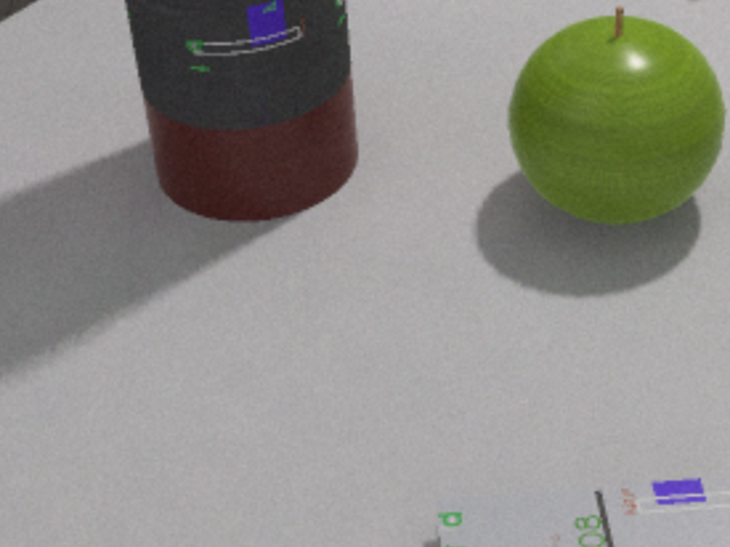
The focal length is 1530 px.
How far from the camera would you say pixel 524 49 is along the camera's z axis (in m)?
0.620

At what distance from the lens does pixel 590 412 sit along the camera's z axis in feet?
1.516

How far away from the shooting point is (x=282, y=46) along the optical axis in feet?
1.649

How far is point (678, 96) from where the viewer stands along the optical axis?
0.487 metres
